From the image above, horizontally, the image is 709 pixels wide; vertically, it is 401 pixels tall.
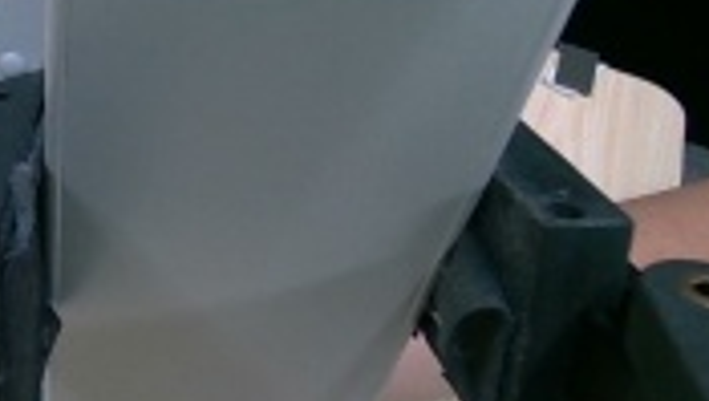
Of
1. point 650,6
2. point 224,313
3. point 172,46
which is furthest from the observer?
point 650,6

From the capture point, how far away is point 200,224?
87 millimetres

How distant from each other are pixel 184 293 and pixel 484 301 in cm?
3.0

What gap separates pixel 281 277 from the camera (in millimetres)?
93

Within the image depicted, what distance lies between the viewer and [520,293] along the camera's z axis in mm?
84

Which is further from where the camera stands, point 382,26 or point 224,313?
point 224,313

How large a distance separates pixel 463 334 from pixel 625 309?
0.015 metres

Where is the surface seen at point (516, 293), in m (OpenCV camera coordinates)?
(0.014, 0.008, 0.086)

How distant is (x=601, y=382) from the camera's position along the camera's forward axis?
0.083m

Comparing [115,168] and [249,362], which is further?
[249,362]

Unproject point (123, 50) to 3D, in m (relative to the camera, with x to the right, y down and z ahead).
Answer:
(-0.020, -0.013, 0.073)

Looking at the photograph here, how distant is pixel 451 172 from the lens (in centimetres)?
8.7

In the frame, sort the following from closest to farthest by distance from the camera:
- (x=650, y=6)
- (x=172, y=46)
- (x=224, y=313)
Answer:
(x=172, y=46), (x=224, y=313), (x=650, y=6)

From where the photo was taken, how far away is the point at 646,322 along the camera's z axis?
0.076 meters

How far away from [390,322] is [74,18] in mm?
49

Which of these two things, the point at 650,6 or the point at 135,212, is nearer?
the point at 135,212

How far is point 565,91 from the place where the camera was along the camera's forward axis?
522 mm

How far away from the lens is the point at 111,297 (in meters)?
0.093

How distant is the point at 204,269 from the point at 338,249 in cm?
1.4

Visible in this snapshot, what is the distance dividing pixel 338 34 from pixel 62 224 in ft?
0.113

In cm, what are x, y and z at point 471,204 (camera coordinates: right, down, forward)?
(1.1, 0.0, 9.1)

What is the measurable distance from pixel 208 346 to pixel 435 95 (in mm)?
40

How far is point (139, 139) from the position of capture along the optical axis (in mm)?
79
